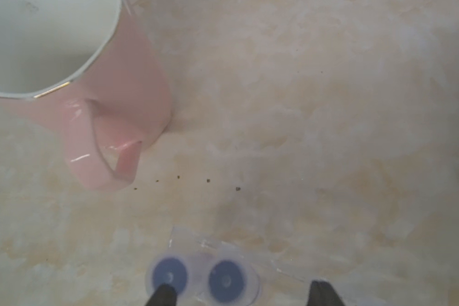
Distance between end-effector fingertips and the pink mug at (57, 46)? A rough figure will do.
0.17 metres
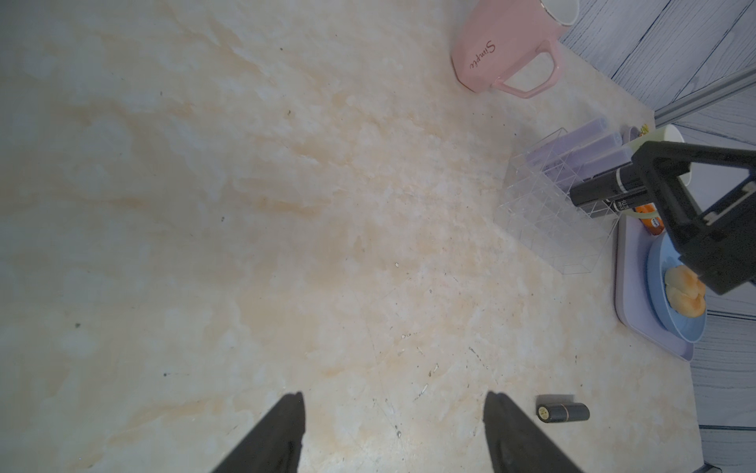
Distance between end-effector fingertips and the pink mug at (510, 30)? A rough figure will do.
0.32 metres
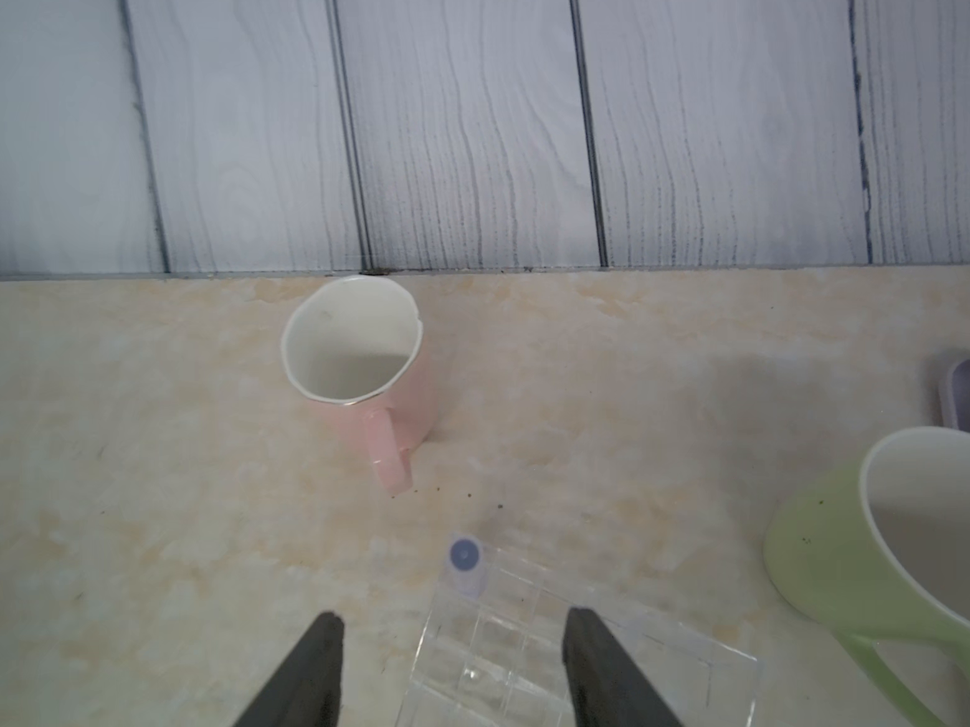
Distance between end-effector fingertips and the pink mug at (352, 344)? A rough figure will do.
0.20 metres
